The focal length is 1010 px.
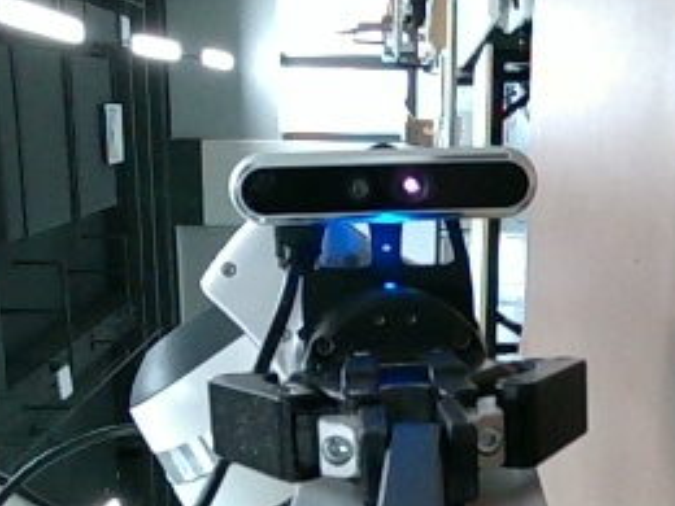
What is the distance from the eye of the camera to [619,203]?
780 mm

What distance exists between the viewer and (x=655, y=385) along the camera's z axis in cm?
64.7

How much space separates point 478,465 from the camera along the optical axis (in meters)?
0.272

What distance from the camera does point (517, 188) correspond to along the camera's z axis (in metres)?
0.338

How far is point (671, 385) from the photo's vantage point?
601 millimetres

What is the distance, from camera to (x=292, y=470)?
294mm

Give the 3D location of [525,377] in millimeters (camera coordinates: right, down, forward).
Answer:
(56, 37, 291)

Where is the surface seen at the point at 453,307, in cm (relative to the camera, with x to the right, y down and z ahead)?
(4.0, 1.9, 34.0)

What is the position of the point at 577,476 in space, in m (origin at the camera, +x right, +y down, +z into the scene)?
(0.228, 0.212, 0.922)

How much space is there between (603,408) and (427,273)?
51.8 cm

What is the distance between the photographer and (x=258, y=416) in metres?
0.303

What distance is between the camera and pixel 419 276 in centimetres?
35.0

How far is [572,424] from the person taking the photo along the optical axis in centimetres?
30.5
